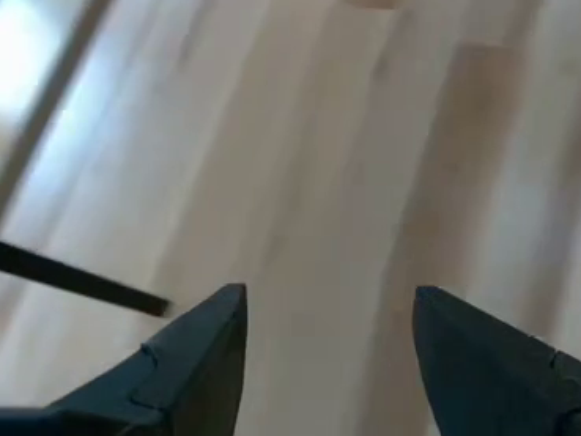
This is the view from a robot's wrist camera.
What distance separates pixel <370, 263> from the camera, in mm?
290 millimetres

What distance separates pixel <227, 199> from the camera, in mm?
328 millimetres

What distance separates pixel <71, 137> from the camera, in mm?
378 millimetres

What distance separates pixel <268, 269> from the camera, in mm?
306 millimetres

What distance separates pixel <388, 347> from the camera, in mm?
274 millimetres

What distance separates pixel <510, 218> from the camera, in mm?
276 millimetres

